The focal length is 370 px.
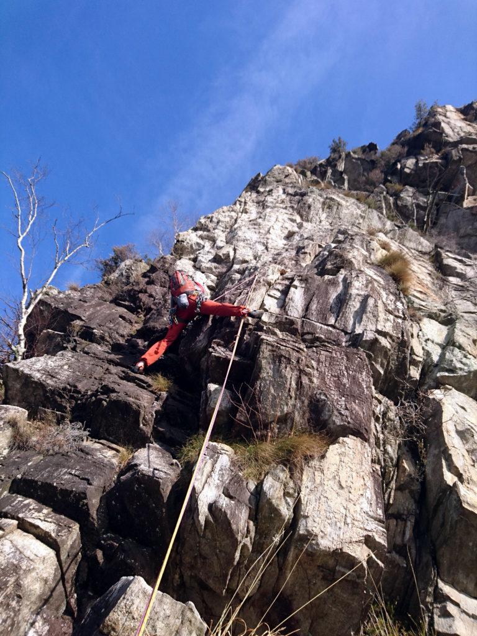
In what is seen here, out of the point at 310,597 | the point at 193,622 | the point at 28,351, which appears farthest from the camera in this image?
the point at 28,351

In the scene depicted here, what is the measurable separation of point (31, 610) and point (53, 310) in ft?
22.9

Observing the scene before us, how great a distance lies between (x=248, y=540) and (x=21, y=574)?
2.69 m

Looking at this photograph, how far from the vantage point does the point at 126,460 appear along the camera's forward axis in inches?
239

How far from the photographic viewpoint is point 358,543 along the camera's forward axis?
14.6ft

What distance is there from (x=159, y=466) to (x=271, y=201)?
42.9 feet

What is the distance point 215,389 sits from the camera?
6312 mm

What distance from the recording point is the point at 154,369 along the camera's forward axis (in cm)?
816

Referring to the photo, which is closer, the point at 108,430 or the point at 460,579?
the point at 460,579

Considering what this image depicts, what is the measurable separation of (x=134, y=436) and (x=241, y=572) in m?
2.90

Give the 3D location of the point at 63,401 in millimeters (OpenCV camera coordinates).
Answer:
(-3347, 1599, 6992)

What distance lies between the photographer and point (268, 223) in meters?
14.0

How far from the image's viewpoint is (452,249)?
13562 millimetres

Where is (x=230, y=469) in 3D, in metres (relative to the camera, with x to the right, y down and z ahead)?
(-0.12, 2.12, 5.12)

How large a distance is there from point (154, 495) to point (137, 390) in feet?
8.01

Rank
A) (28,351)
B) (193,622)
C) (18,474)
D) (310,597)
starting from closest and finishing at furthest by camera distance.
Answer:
(193,622)
(310,597)
(18,474)
(28,351)

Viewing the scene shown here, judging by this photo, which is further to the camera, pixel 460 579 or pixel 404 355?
pixel 404 355

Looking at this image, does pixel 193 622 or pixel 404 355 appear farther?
pixel 404 355

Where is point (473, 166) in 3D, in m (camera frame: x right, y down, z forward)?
(12.30, -7.95, 19.11)

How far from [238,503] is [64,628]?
250 cm

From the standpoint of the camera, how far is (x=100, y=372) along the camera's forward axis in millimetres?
7758

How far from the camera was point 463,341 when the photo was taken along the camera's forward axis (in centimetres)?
791

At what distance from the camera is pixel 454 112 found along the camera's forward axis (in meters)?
26.0
